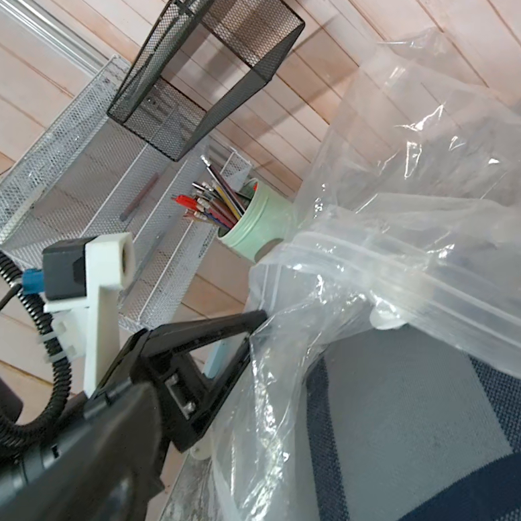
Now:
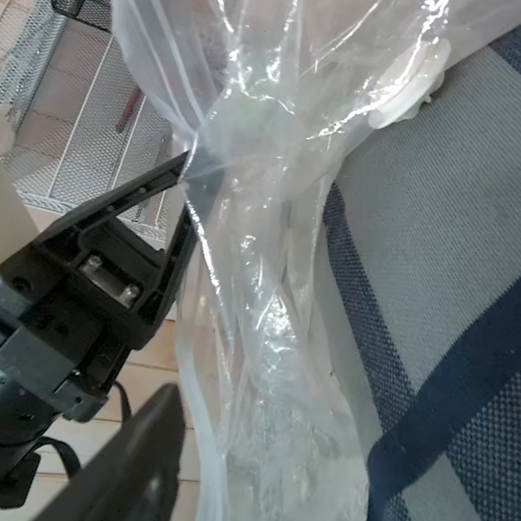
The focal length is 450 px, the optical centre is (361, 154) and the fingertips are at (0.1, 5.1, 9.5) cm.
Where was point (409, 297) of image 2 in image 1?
[366, 479]
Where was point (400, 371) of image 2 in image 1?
out of view
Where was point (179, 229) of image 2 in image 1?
[233, 366]
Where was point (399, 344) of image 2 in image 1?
[352, 514]
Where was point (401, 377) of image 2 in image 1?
out of view
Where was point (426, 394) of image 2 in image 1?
out of view
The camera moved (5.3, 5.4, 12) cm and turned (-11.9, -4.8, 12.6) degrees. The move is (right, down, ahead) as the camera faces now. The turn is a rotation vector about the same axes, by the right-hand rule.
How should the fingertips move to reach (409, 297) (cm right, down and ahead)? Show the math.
Match in image 1: (366, 479)
Lens distortion: small, but non-square pixels can throw off triangulation
Depth ≈ 21.0 cm
Right of the camera ≈ 2.2 cm
Down from the camera ≈ 6.2 cm
Offset = (right, down, depth) − fingertips = (2.2, 6.2, 21.0) − (0.1, 5.1, 9.5) = (2.1, 1.1, 11.5) cm
If I closed now, would that point be between the fingertips? no
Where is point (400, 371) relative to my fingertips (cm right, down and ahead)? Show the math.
Match in image 1: out of view, so can't triangulate
Depth ≈ 21.0 cm
Right of the camera ≈ 1.8 cm
Down from the camera ≈ 9.5 cm
Offset = (right, down, depth) − fingertips = (1.8, 9.5, 21.0) − (0.1, 5.1, 9.5) = (1.7, 4.4, 11.5) cm
If I closed now, would that point be between the fingertips? no
